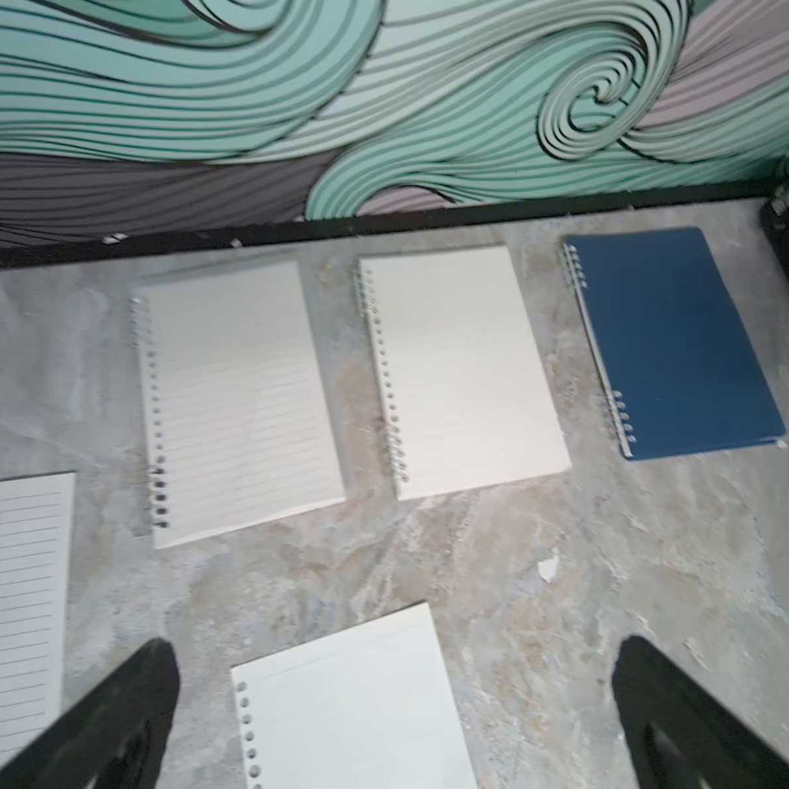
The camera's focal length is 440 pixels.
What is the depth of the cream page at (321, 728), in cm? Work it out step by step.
Physical size ≈ 14.6 cm
Edges: (242, 750), (452, 694)
Size in the image = sqrt((452 - 242)^2 + (750 - 694)^2) = 217 px
Depth = focal length * physical size / size in the image = 440 * 14.6 / 217 = 29.6 cm
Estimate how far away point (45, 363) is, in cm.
37.3
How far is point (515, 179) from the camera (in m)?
0.461
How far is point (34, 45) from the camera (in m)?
0.291
